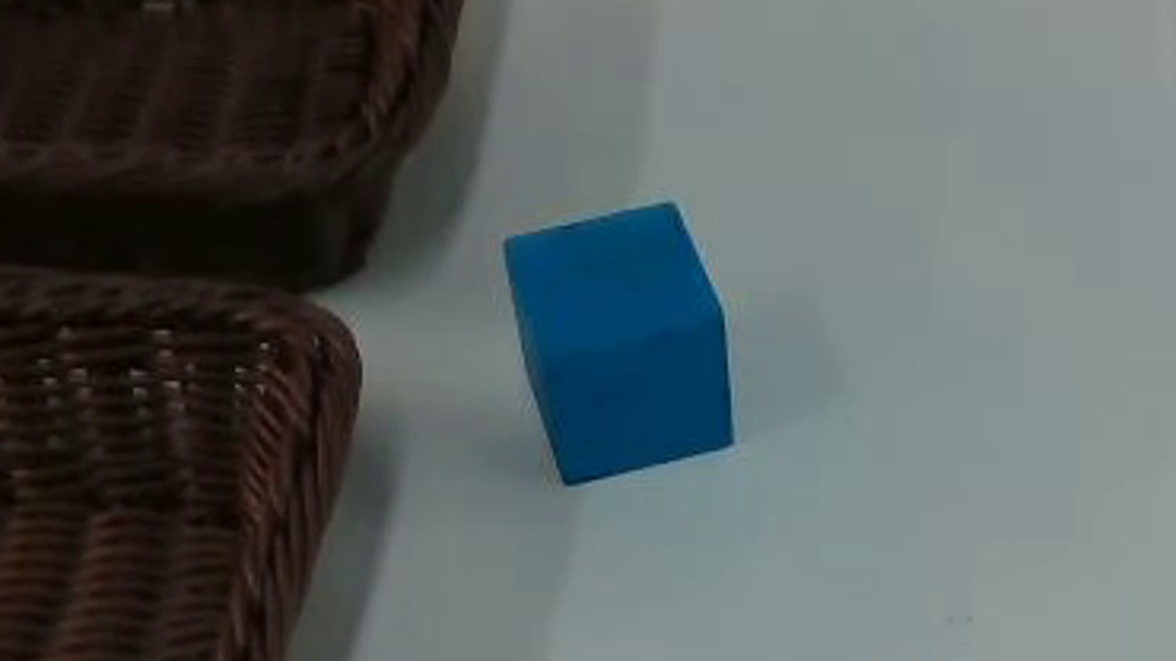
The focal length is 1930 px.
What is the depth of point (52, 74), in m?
0.624
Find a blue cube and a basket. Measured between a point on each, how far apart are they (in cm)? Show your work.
Blue cube: at (618, 309), depth ≈ 49.6 cm
Basket: at (46, 490), depth ≈ 51.0 cm
Difference across the image ≈ 15.7 cm
Depth difference = 51.0 − 49.6 = 1.4 cm
Total distance = √(difference across the image² + depth difference²) = √(15.7² + 1.4²) = 15.8 cm
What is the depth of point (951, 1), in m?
0.662
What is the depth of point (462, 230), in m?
0.594
